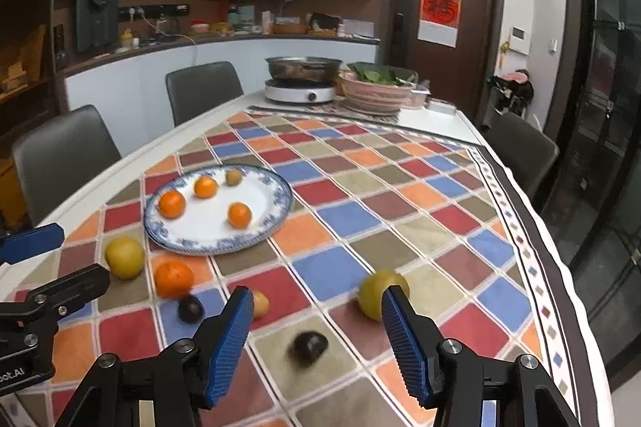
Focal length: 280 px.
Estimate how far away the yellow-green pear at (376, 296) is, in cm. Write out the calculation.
Actual size ≈ 4.9 cm
Edge pixels: (360, 310), (402, 275)
Size in the image = √((402 - 360)² + (310 - 275)²) = 55 px
Depth = focal length · actual size / size in the image = 280 · 4.9 / 55 = 24.9 cm
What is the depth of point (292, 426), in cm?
16.8
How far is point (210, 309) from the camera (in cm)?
25.2
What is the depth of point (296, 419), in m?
0.17
